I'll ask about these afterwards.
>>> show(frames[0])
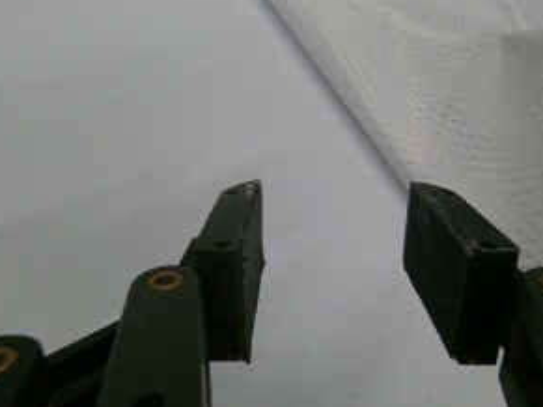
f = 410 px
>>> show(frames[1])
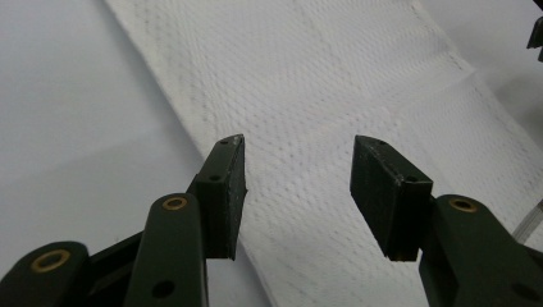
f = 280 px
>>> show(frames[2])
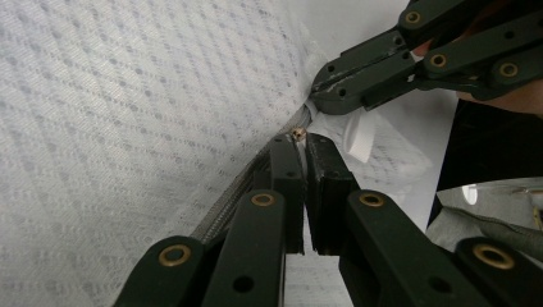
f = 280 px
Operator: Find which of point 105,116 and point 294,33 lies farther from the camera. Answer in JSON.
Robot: {"value": "point 294,33"}
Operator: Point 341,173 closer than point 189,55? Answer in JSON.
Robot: {"value": true}
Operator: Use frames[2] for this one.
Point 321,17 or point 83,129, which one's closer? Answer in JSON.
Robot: {"value": "point 83,129"}
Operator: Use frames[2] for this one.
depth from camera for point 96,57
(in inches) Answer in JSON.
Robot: {"value_in": 3.5}
